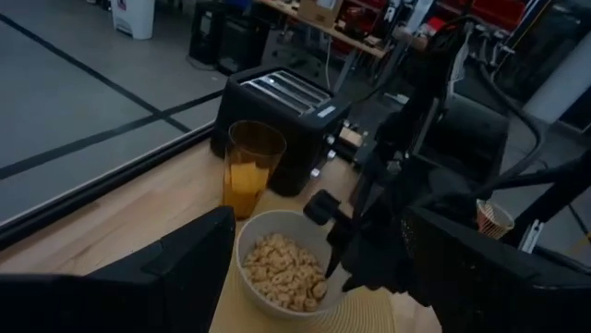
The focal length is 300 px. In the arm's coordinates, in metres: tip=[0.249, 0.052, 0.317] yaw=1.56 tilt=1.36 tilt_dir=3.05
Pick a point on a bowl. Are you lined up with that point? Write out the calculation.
Bowl: pixel (286, 222)
Where the gripper would land if lowered vertically: below the image
Error right in the image ~ 0.064 m
Error up in the image ~ 0.278 m
Image right, in the arm's axes = (cos(yaw), sin(yaw)) = (cos(1.56), sin(1.56)) = (0.011, 1.000)
Image up, in the arm's axes = (-sin(yaw), cos(yaw)) = (-1.000, 0.011)
Move = error right * image right + error up * image up = 0.064 * (0.011, 1.000) + 0.278 * (-1.000, 0.011) = (-0.277, 0.067) m
Target = tip + move = (0.249, 0.052) + (-0.277, 0.067) = (-0.028, 0.119) m
Distance to move = sqrt((-0.277)**2 + 0.067**2) = 0.285 m
Lined up (within 0.02 m)? 0.285 >= 0.02, so no
